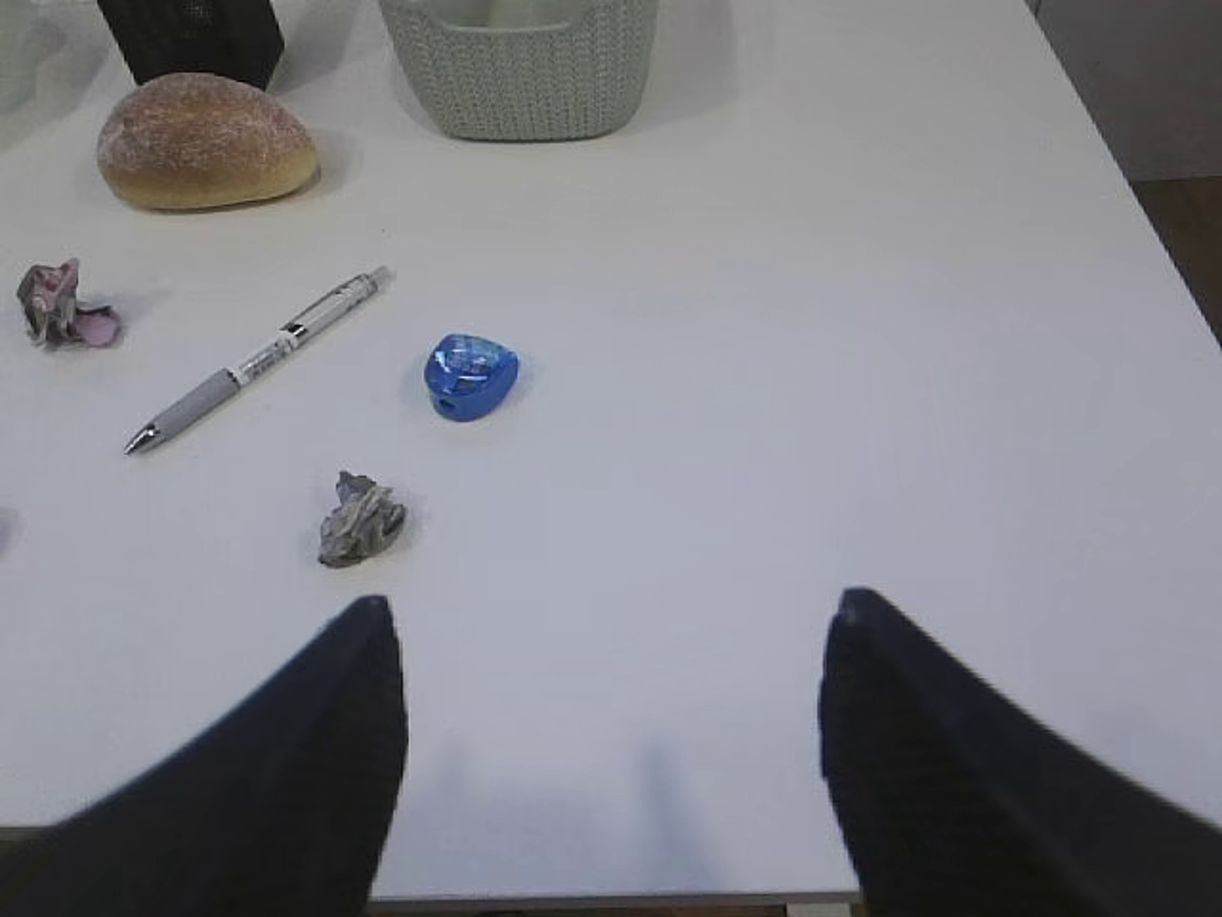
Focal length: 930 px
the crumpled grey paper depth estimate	0.371 m
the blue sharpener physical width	0.042 m
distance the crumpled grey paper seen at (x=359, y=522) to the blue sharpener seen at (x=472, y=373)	0.084 m
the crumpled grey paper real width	0.028 m
